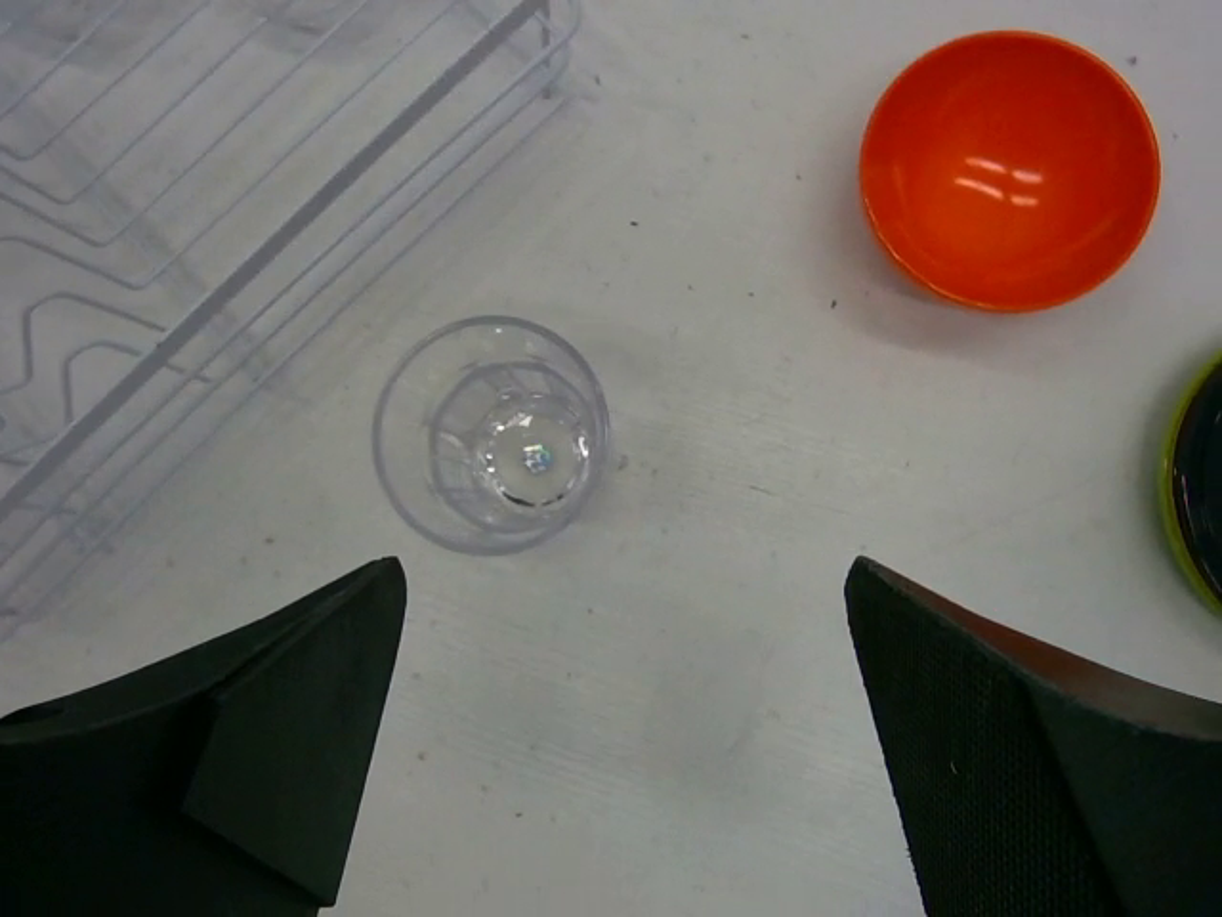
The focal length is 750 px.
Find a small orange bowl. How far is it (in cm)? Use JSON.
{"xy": [1007, 169], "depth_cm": 31.3}
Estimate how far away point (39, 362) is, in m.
0.363
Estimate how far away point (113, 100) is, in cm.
37.1
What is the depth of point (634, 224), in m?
0.349
